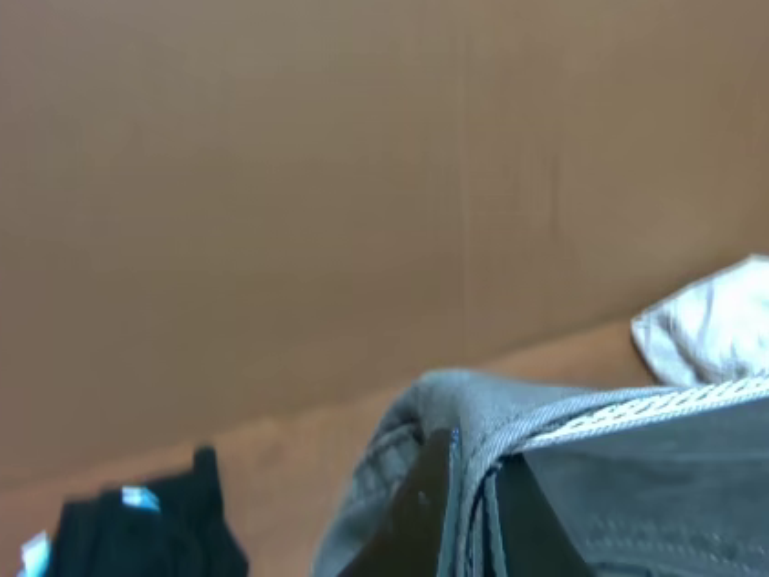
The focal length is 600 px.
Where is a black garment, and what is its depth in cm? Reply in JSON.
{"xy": [117, 541], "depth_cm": 66.5}
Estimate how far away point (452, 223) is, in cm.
76.6
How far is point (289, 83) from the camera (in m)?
0.595
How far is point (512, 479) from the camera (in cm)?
7.5
